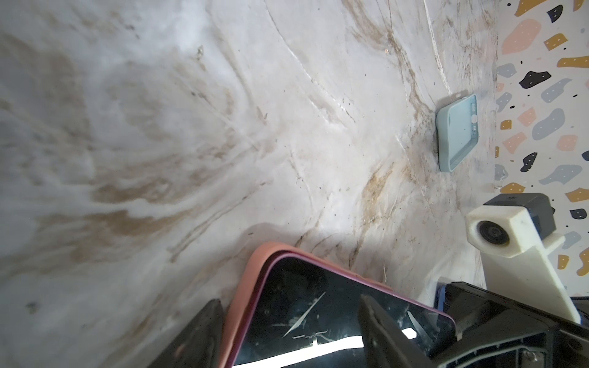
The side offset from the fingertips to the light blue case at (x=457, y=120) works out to 23.5 cm to the right.
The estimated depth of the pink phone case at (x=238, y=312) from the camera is 9.7 cm.
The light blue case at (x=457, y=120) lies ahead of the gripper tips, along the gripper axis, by 23.4 cm.
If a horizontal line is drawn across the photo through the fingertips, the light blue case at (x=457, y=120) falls above it.
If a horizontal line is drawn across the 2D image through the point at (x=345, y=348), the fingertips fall above it.
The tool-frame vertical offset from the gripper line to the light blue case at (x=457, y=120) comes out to 4.3 cm up.
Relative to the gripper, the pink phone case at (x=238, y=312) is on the left.
